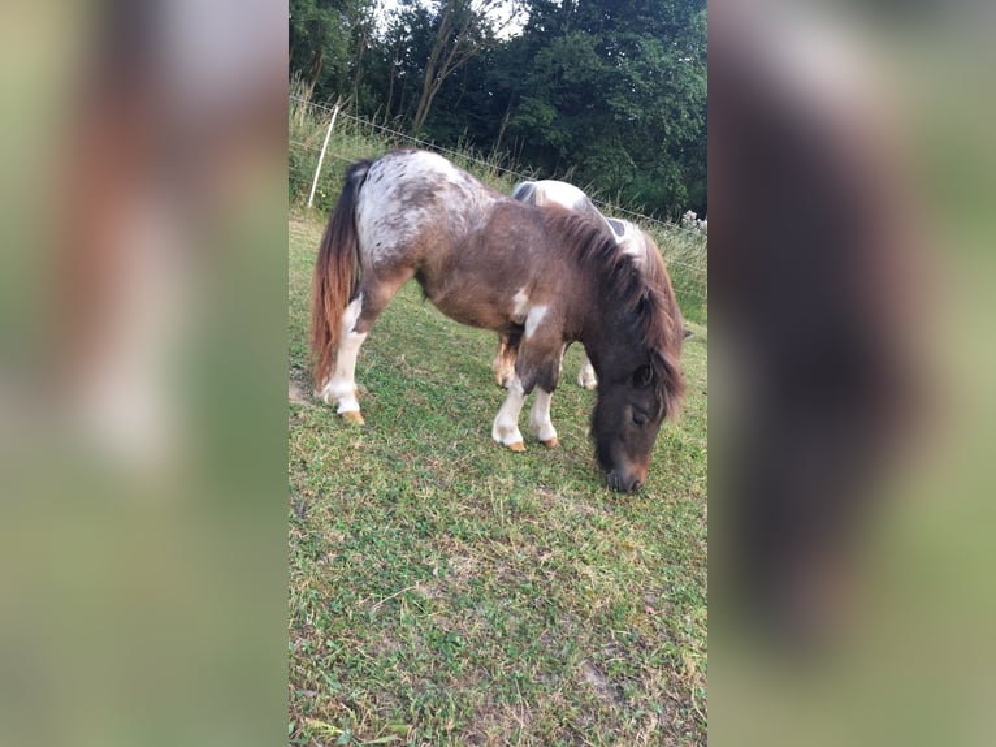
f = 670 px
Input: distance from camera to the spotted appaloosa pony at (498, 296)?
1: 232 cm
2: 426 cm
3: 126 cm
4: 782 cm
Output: 1
